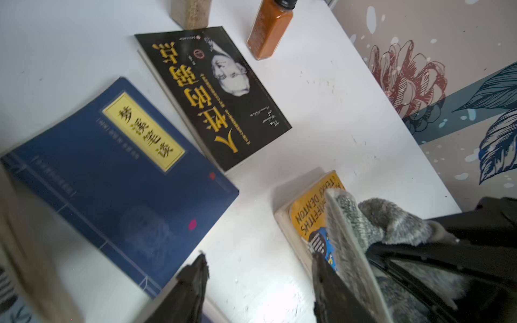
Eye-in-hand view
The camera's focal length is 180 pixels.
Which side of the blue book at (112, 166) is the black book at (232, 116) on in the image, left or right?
right
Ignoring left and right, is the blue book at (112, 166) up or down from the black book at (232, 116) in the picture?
down
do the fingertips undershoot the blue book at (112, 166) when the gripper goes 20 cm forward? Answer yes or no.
no
